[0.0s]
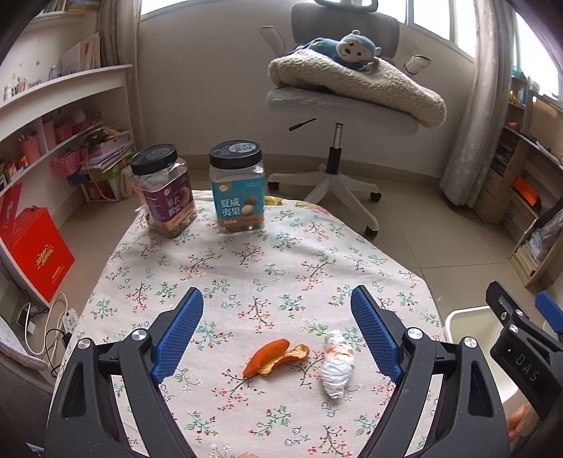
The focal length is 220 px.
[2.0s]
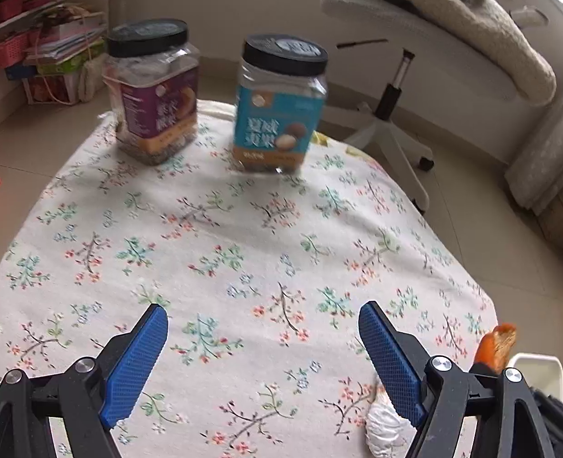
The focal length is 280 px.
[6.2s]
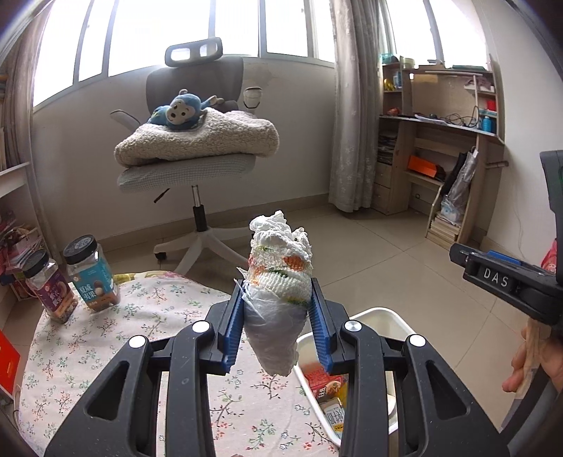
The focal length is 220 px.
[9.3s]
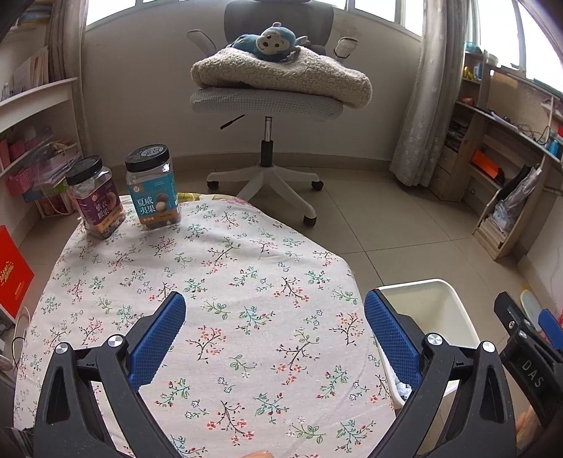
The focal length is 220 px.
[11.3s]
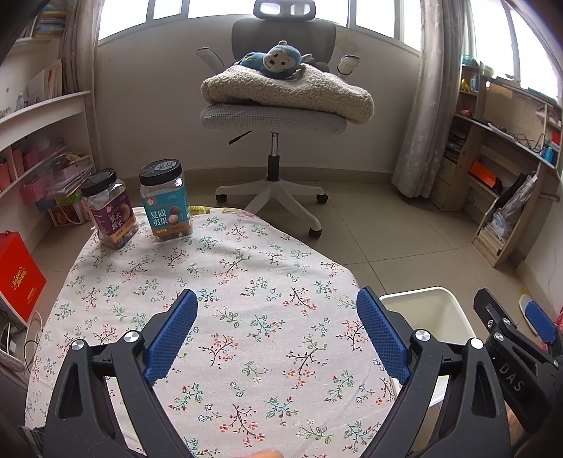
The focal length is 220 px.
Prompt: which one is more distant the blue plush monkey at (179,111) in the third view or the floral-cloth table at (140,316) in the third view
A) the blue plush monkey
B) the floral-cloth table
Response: A) the blue plush monkey

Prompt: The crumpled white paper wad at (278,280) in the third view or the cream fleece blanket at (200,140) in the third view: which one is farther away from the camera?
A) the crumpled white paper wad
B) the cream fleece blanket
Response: B) the cream fleece blanket

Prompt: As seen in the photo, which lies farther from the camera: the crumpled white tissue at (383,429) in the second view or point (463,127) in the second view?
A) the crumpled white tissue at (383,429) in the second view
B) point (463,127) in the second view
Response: B) point (463,127) in the second view

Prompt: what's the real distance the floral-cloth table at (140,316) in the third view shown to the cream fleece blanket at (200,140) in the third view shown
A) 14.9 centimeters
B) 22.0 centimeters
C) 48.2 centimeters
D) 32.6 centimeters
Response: C) 48.2 centimeters

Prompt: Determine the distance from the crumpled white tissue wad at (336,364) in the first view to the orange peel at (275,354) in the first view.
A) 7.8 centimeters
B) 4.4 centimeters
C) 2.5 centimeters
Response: A) 7.8 centimeters

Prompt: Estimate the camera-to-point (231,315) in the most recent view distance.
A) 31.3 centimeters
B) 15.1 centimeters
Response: A) 31.3 centimeters

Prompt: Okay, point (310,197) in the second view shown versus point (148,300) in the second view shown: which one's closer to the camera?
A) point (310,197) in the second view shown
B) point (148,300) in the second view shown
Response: B) point (148,300) in the second view shown

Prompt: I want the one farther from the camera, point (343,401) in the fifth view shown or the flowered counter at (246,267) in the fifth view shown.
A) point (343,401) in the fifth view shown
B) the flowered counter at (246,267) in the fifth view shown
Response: B) the flowered counter at (246,267) in the fifth view shown

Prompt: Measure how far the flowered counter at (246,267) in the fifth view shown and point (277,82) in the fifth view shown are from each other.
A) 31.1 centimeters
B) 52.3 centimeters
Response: B) 52.3 centimeters

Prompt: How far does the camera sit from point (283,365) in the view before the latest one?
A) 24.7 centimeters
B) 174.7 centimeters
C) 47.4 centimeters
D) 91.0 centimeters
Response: A) 24.7 centimeters

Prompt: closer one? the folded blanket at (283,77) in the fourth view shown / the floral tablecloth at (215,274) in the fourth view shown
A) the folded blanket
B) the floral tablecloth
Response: B) the floral tablecloth

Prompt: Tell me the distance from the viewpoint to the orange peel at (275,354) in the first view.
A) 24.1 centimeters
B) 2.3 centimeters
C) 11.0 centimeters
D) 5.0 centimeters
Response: A) 24.1 centimeters

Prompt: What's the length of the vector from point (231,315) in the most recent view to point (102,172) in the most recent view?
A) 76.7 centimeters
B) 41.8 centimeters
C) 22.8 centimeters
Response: B) 41.8 centimeters

